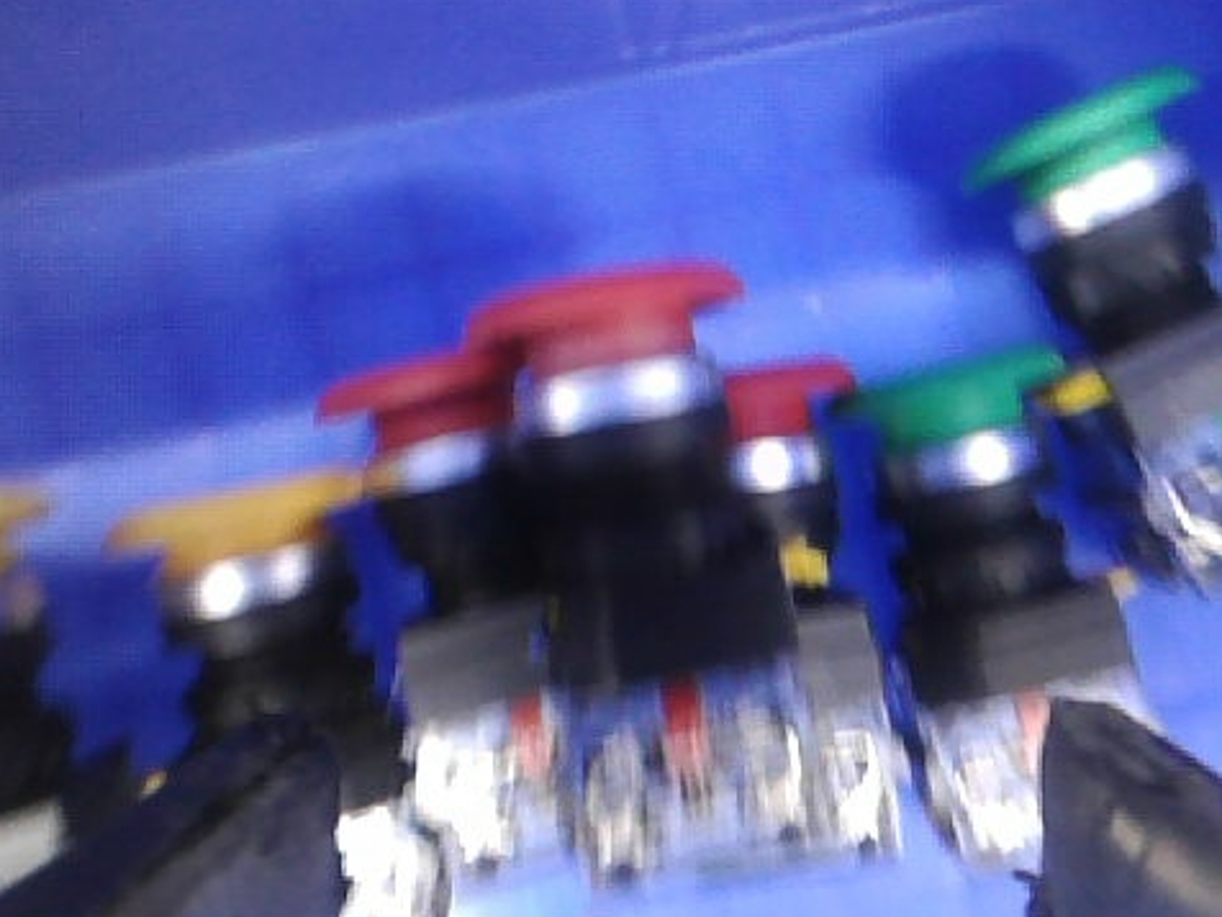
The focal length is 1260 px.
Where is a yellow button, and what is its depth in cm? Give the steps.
Location: (198, 532)
Endpoints: (147, 549), (359, 488)
Span in pixels = √((359 − 147)² + (549 − 488)²) = 221 px
True span ≈ 3.0 cm
Distance = focal length × true span ÷ span in pixels = 1260 × 3.0 ÷ 221 = 17.1 cm
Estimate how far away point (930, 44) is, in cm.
22.4
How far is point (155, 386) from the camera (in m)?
0.209
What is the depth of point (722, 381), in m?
0.171
